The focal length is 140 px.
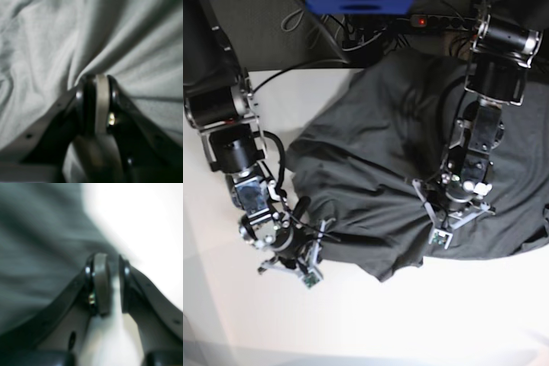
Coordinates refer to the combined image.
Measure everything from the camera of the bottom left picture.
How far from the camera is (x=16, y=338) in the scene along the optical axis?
5.3 centimetres

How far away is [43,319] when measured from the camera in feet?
0.203

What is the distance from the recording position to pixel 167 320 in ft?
0.176

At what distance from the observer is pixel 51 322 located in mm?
60

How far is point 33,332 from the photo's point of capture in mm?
55

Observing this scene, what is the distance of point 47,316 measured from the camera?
64mm

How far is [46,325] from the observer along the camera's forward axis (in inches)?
2.32

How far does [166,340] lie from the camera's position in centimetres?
5.2
